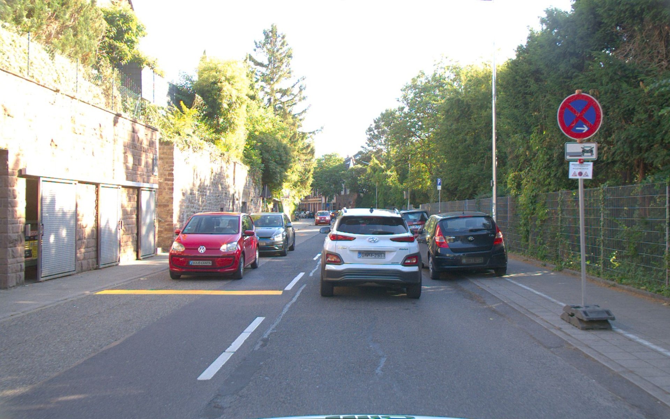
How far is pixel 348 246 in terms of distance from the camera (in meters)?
9.37

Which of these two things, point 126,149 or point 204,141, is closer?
point 126,149

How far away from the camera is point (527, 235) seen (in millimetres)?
17178

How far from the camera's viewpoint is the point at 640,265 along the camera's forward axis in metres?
10.5

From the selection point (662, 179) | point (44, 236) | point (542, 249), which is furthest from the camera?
point (542, 249)

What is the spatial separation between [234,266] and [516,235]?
10.3 metres

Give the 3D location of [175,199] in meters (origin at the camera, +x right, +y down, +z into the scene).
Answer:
(-5.85, -0.21, 20.00)

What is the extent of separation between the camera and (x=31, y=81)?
11.1m

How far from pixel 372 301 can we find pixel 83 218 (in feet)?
25.3

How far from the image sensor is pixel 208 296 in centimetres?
987

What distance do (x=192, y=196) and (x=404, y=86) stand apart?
84.7ft

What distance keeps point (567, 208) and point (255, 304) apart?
29.2 ft

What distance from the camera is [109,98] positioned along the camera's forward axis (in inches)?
696

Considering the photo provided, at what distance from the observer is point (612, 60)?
10.7 m

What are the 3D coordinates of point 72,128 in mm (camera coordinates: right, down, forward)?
(-6043, -1663, 12716)

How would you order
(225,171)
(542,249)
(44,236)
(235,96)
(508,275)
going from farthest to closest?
1. (225,171)
2. (235,96)
3. (542,249)
4. (508,275)
5. (44,236)

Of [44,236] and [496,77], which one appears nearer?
[44,236]

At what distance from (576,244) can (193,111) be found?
47.5ft

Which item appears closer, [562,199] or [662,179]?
[662,179]

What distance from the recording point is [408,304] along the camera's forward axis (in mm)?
9295

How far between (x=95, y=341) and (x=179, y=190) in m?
14.3

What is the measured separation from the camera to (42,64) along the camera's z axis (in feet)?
43.8

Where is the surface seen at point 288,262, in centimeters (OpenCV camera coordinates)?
(-151, 157, 1637)
